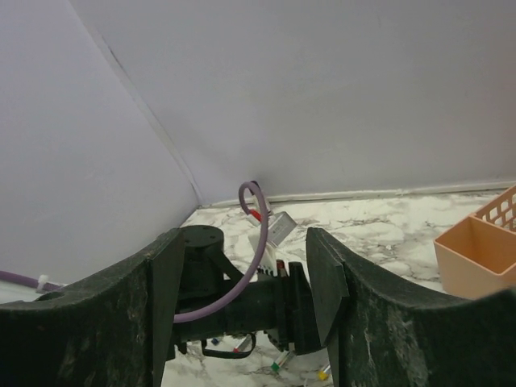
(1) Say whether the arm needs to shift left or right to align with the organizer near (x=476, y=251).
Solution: right
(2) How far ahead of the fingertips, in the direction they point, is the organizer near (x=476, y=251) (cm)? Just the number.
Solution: 12.0
